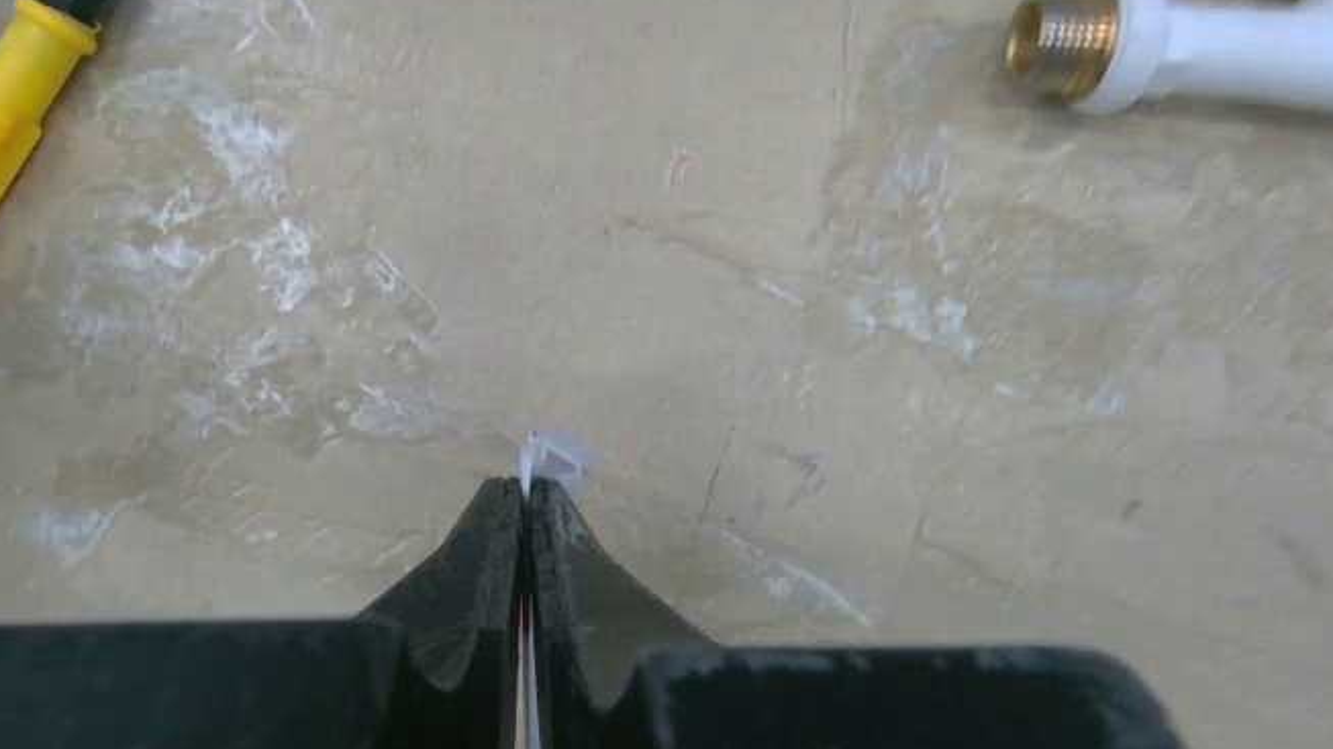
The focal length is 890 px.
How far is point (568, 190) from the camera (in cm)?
20.6
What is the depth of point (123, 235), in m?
0.21
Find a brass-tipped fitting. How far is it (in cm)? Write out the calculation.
Location: (1060, 45)
Edges: (1005, 42), (1117, 42)
Size in pixels = 1117 - 1005 = 112 px
Physical size: about 2.3 cm
Distance from the camera = focal length * physical size / size in pixels = 890 * 2.3 / 112 = 18.3 cm
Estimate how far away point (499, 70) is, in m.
0.21
